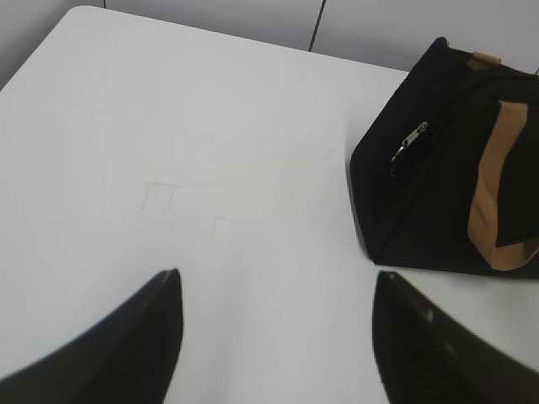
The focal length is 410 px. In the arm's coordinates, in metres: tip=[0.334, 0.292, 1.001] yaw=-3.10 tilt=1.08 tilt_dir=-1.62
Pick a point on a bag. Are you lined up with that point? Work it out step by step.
Bag: pixel (444, 166)
Going straight down, the gripper lands: below the image
Error right in the image ≈ 0.147 m
Error up in the image ≈ 0.172 m
Image right, in the arm's axes = (cos(yaw), sin(yaw)) = (cos(-3.10), sin(-3.10)) = (-0.999, -0.042)
Image up, in the arm's axes = (-sin(yaw), cos(yaw)) = (0.042, -0.999)
Move = error right × image right + error up × image up = 0.147 × (-0.999, -0.042) + 0.172 × (0.042, -0.999) = (-0.140, -0.178) m
New position = tip + move = (0.334, 0.292) + (-0.140, -0.178) = (0.194, 0.114) m
Length of the move = √((-0.140)² + (-0.178)²) = 0.226 m
Lined up (within 0.02 m)? 0.226 ≥ 0.02, so no
